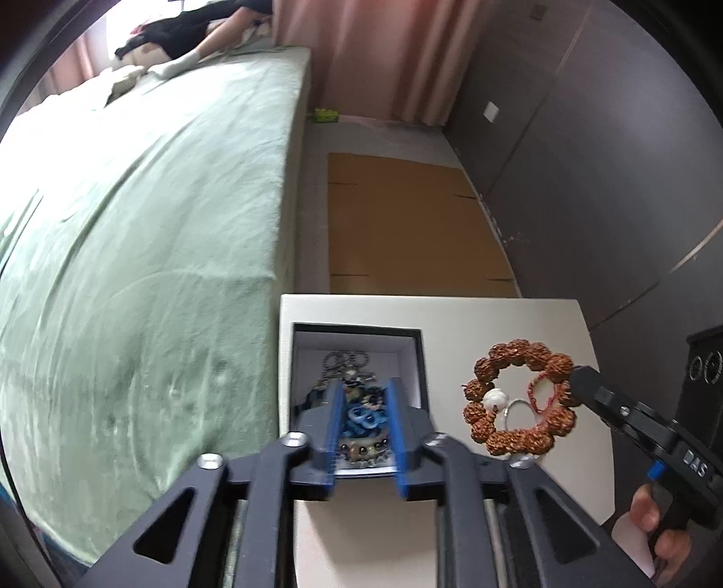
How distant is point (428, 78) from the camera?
101.9 cm

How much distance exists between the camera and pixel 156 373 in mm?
216

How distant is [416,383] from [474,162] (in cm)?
131.0

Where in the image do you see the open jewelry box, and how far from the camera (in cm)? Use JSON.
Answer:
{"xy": [420, 362], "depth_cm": 21.6}

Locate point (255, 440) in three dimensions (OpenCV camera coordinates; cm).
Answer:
(-9.5, 11.1, 21.4)

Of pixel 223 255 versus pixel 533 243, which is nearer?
pixel 223 255

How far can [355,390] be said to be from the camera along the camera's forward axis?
0.231 metres

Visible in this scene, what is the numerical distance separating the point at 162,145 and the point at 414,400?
629mm

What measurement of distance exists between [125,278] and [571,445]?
0.601m

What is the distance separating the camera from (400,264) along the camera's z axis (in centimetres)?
88.0

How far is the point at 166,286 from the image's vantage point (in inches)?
10.12

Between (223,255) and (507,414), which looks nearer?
(507,414)

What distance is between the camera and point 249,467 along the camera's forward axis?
0.221 feet

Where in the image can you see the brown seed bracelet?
[520,403]

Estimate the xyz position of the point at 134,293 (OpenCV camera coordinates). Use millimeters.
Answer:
(-269, -25, 245)

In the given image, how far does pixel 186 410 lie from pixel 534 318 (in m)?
0.420

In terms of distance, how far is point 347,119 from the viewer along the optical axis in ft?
4.159

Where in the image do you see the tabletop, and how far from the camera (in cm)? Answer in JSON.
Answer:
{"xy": [497, 326], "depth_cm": 31.0}

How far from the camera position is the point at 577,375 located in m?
0.125

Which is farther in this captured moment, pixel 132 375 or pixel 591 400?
pixel 132 375
